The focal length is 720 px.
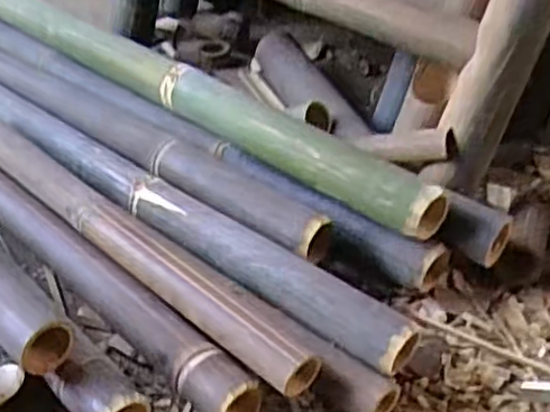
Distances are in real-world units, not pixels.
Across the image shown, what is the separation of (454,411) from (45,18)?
869 millimetres

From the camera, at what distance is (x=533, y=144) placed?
3.568 feet

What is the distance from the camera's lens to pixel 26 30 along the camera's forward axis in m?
1.184

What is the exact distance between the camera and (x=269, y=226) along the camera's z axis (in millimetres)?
860

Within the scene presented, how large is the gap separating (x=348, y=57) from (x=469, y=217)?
547mm

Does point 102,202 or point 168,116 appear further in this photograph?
point 168,116

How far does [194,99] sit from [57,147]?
0.650ft

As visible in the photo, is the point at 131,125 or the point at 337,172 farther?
the point at 131,125

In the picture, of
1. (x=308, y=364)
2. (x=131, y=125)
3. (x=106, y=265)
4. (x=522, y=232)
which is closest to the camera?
(x=308, y=364)

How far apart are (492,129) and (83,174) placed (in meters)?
0.498

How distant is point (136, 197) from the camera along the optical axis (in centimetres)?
88.5

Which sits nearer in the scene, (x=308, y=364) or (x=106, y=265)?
(x=308, y=364)

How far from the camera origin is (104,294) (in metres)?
0.793

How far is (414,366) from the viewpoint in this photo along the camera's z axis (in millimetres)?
776

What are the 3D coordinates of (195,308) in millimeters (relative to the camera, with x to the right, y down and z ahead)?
(-82, 106, 730)

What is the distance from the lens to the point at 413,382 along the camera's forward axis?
0.762 m

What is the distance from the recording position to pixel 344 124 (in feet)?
3.456

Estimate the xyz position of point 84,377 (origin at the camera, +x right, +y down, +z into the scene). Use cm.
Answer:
(-18.3, 16.5, 66.3)

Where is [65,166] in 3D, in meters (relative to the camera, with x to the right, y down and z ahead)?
(-0.271, -0.051, 0.910)

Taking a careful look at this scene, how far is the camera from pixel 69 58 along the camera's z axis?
1.126 meters

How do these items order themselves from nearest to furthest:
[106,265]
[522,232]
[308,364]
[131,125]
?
[308,364]
[106,265]
[522,232]
[131,125]

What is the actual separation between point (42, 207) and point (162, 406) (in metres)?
0.305

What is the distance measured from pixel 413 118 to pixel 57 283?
50.9 centimetres
